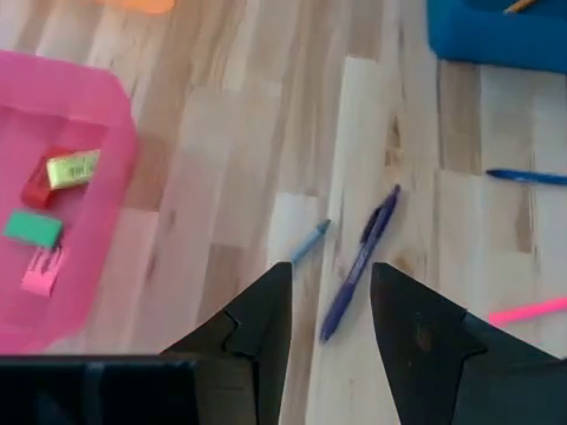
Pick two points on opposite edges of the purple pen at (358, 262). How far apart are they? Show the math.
Actual size ~ 13.9 cm
Endpoints: (321, 340), (395, 186)
Size in pixels = sqrt((395 - 321)**2 + (340 - 186)**2) = 171 px
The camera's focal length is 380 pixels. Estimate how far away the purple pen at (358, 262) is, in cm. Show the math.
Depth = focal length * actual size / size in pixels = 380 * 13.9 / 171 = 30.9 cm
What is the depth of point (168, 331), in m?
0.280
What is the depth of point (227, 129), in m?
0.331
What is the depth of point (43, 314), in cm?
27.3
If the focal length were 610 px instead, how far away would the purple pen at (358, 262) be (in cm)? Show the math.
Depth = focal length * actual size / size in pixels = 610 * 13.9 / 171 = 49.6 cm
